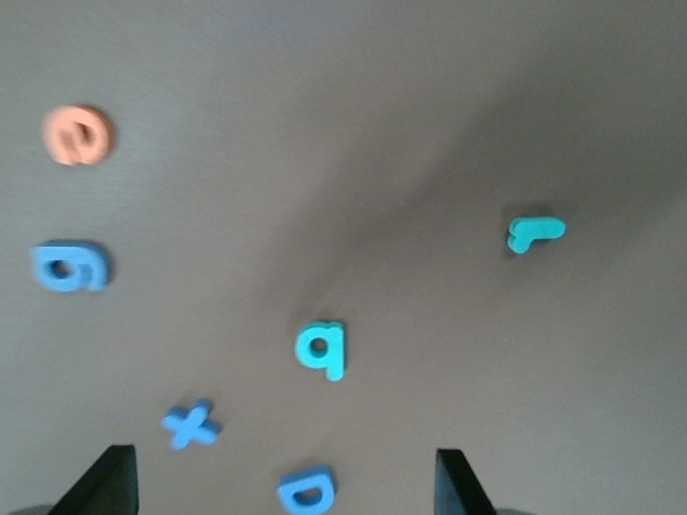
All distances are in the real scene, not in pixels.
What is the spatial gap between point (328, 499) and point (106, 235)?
194mm

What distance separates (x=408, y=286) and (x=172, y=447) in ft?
0.54

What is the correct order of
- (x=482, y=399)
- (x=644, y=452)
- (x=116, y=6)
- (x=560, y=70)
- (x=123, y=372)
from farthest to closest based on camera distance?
(x=644, y=452) > (x=482, y=399) > (x=123, y=372) > (x=560, y=70) > (x=116, y=6)

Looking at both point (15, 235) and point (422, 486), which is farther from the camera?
point (422, 486)

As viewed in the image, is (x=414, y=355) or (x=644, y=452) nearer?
(x=414, y=355)

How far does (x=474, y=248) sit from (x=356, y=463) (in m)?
0.14

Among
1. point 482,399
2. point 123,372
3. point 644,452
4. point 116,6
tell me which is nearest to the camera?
point 116,6

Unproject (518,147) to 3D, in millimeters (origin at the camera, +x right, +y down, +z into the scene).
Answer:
(84, -53, 254)

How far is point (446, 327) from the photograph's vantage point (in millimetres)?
280

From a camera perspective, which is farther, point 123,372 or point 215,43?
point 123,372

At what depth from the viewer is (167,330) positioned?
0.876ft

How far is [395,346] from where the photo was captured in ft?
0.92

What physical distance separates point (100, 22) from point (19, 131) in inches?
2.48

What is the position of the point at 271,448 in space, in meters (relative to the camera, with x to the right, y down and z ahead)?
(-0.042, 0.111, 0.294)

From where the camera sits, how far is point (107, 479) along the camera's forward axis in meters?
0.12

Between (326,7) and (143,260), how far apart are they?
14.7 cm

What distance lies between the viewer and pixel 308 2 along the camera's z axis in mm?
227

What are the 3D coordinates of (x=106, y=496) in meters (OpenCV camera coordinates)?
(-0.059, 0.059, 0.123)

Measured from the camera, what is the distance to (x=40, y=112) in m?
0.23

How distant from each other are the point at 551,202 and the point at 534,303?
55 millimetres

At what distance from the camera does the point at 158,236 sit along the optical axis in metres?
0.25

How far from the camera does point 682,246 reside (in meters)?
0.28

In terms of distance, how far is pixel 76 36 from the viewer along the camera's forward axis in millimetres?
223
